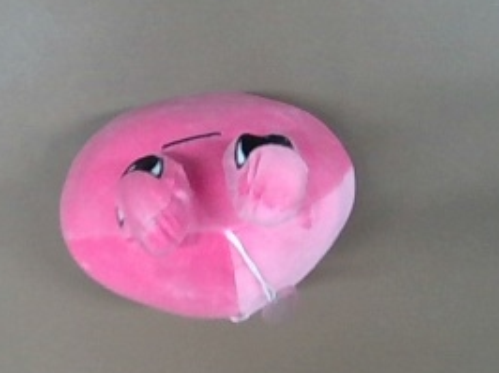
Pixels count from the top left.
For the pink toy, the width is 17.0 cm.
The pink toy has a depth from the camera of 40.5 cm.
